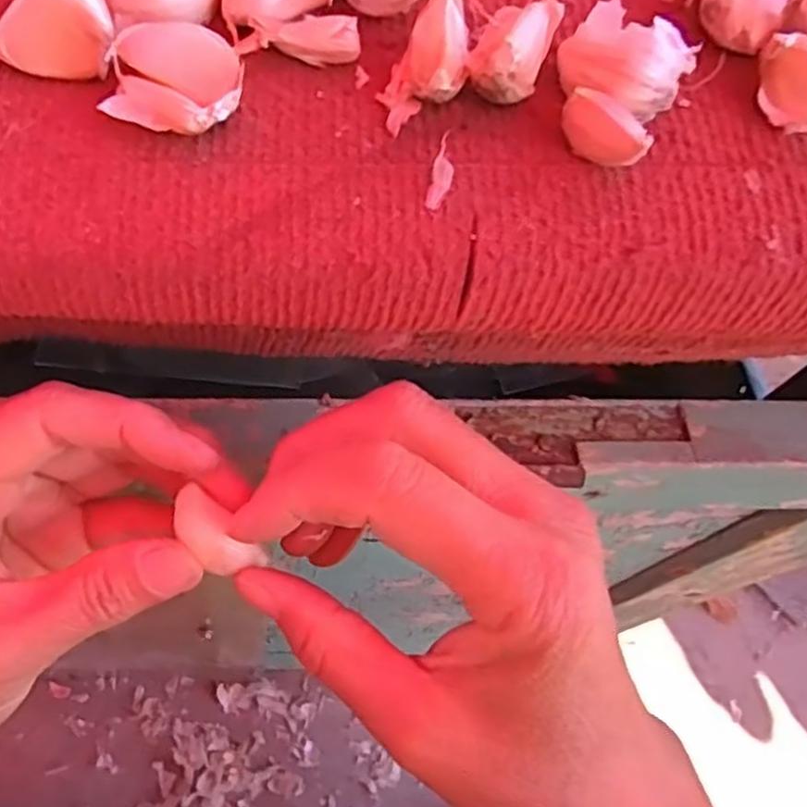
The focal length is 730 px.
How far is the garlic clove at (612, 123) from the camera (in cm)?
18.4
